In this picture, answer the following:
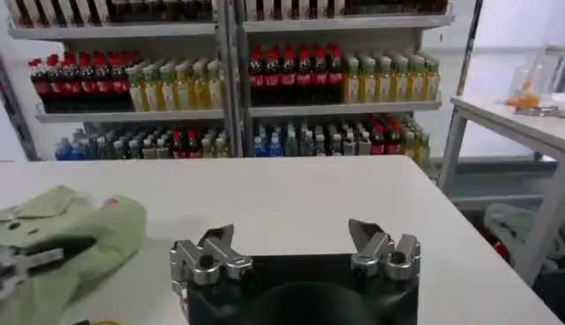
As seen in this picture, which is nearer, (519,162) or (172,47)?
(172,47)

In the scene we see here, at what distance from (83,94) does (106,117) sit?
15.1 centimetres

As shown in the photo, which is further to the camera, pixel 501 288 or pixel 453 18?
pixel 453 18

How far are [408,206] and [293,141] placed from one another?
3.100 ft

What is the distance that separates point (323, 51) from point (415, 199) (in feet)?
3.196

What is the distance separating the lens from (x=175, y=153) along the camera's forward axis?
56.18 inches

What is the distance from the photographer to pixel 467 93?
1.911 m

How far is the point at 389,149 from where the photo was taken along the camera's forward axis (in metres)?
1.412

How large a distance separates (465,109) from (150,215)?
1167mm

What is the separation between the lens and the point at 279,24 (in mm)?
1203

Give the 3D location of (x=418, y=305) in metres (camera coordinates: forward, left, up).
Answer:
(0.317, -0.145, -0.149)

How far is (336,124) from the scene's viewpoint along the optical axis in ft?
5.096

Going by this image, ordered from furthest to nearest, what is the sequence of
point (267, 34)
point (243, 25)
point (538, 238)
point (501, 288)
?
point (267, 34), point (243, 25), point (538, 238), point (501, 288)

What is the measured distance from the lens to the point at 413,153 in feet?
4.674

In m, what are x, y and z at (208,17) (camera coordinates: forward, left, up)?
(1.249, 0.333, 0.648)

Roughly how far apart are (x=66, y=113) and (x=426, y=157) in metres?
1.717

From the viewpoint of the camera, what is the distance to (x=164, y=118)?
4.399ft

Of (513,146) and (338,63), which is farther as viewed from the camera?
(513,146)

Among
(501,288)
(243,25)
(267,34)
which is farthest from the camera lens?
(267,34)

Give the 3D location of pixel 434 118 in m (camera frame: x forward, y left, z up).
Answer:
(1.811, -0.925, 0.308)

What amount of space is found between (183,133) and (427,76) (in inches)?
46.16

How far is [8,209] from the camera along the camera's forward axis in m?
0.499

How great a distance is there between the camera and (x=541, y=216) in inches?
30.83
